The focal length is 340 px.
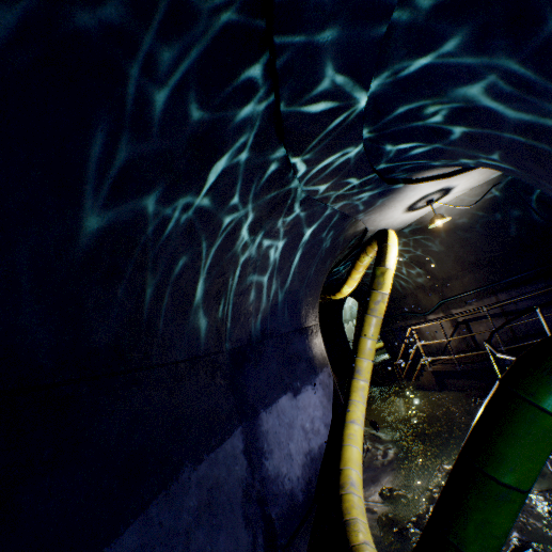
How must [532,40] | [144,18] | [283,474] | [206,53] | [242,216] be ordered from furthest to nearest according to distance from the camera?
[283,474] > [242,216] > [532,40] > [206,53] > [144,18]

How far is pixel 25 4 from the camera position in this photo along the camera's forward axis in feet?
4.08

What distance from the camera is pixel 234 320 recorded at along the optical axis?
4690mm

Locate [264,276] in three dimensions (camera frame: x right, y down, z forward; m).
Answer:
(-0.17, 0.01, 5.23)

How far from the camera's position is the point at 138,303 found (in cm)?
265

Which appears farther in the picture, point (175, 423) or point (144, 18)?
point (175, 423)

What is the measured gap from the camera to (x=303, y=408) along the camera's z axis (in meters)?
5.66

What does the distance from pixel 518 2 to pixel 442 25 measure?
452 millimetres

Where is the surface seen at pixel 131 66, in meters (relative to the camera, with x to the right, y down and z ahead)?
(-0.70, -1.02, 1.79)

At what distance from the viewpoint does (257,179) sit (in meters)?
3.68

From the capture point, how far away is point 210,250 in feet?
12.2

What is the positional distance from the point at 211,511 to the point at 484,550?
7.23 feet

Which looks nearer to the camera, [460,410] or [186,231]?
[186,231]

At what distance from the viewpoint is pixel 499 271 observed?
27.5 feet

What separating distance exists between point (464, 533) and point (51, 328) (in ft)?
8.62

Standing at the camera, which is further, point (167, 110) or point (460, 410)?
point (460, 410)

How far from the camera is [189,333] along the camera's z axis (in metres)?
3.57

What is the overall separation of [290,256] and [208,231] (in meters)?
2.44

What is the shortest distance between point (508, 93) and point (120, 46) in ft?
9.50

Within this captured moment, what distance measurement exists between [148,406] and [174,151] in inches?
74.8

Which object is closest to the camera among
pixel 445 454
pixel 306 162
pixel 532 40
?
pixel 532 40

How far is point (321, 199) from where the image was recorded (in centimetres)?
482

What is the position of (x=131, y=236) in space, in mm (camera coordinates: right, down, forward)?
(-970, -261, 2403)
